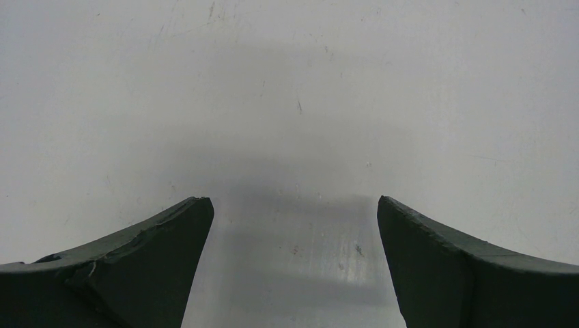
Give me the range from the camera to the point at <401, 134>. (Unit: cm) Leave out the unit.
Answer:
20.5
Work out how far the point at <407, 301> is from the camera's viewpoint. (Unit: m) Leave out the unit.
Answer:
0.110
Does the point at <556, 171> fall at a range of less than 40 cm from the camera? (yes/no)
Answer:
yes
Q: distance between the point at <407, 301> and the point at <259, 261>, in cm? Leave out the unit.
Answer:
9.4
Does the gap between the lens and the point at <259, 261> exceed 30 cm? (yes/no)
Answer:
no
